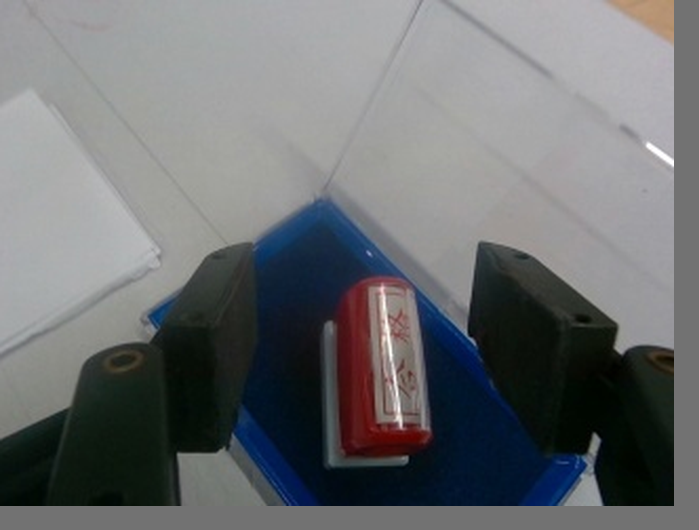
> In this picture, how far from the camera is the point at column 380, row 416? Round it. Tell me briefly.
Approximately 5 inches.
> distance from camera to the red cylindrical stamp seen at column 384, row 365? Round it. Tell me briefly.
Depth: 5 inches.
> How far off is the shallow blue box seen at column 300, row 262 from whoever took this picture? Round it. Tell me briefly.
Estimated at 7 inches.
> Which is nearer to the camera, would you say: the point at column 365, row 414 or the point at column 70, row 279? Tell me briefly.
That would be the point at column 365, row 414.
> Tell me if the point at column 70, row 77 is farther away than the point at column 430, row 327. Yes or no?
Yes
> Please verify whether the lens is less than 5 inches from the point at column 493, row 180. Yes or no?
No
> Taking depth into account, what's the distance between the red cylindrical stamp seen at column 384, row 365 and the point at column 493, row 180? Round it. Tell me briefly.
Straight line: 5 inches.
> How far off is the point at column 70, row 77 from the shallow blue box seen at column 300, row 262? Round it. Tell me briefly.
Around 6 inches.
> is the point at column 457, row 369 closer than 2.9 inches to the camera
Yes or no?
No
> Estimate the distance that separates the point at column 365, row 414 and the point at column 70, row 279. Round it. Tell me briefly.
It's about 5 inches.
